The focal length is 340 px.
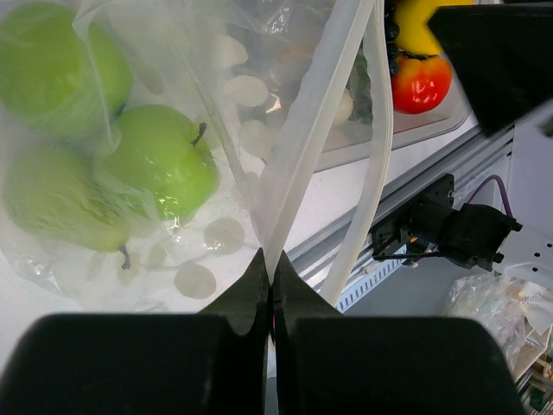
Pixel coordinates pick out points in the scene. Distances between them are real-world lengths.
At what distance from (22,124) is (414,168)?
19.66 inches

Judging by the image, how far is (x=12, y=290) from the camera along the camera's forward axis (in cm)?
28.0

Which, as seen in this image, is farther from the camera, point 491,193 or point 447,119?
point 491,193

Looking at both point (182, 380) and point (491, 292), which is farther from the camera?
point (491, 292)

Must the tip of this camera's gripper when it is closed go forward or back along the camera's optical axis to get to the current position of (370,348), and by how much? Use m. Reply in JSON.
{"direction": "back", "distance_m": 0.118}

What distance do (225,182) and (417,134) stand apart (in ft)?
0.727

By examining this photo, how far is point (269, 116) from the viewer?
0.352 meters

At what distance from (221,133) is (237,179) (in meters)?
0.050

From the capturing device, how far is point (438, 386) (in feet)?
0.096

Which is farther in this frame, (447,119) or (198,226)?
(447,119)

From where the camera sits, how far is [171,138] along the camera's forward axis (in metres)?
0.253

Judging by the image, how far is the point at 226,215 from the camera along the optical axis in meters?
0.354

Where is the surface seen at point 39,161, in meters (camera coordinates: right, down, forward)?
(-0.172, -0.036, 0.240)

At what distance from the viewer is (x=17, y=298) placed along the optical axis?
284mm

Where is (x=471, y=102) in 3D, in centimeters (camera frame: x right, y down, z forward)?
(11.1, -6.2, 19.2)

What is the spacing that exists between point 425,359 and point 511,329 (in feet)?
3.090

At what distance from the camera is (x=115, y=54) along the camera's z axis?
239 mm

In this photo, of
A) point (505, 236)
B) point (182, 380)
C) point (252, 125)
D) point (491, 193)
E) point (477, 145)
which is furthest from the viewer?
point (491, 193)

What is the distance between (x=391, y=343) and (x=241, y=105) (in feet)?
1.071

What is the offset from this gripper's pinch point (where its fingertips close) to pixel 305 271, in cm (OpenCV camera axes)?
(4.0, 6.5, 32.1)

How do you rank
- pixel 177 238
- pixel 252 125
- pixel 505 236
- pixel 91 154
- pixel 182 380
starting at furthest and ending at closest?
pixel 505 236 → pixel 252 125 → pixel 177 238 → pixel 91 154 → pixel 182 380

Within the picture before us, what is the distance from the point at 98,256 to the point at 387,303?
49.6 centimetres

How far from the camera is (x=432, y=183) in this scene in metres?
0.568

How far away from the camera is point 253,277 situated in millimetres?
104

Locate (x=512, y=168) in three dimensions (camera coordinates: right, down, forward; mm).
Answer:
(502, -91, 712)

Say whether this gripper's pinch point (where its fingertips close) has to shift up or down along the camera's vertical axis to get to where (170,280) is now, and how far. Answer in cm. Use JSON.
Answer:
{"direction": "down", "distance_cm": 5.0}

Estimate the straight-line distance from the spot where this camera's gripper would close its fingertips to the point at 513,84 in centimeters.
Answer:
15.4
